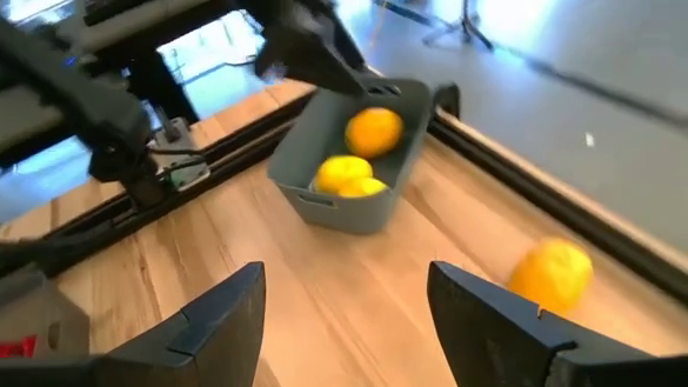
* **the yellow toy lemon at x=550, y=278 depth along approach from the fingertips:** 17 centimetres.
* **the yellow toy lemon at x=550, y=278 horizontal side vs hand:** Right.
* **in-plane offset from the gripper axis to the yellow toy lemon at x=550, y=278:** 18 centimetres to the right and 10 centimetres down.
